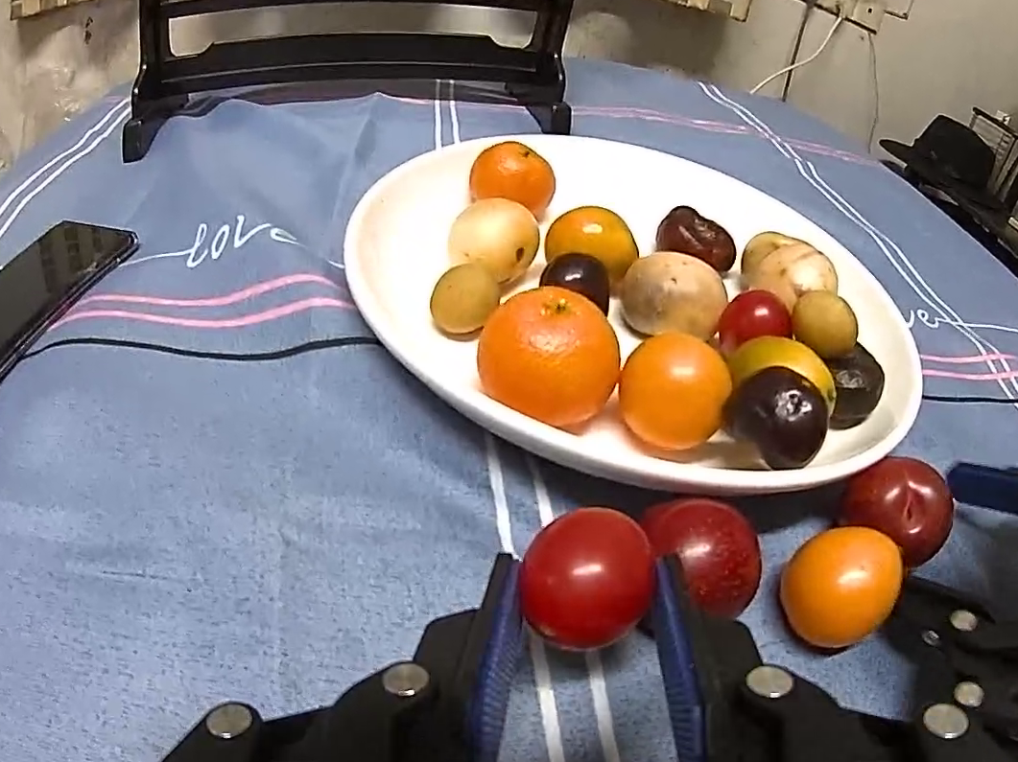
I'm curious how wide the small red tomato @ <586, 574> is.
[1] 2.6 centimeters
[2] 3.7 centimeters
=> [1]
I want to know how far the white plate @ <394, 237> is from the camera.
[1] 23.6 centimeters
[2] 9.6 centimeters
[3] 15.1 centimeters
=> [1]
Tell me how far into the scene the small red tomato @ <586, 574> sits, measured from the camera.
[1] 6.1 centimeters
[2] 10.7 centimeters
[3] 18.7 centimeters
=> [2]
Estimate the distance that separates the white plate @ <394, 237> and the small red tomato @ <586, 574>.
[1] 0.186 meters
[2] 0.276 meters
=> [1]
